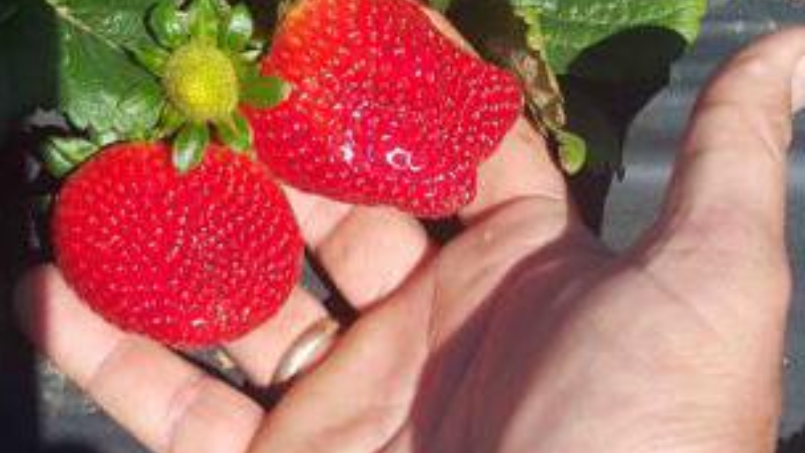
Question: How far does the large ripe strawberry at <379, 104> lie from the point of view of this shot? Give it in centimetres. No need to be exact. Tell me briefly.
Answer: Close to 55 cm.

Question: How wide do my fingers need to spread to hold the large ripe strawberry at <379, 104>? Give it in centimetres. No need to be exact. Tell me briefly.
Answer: It's about 4 cm across.

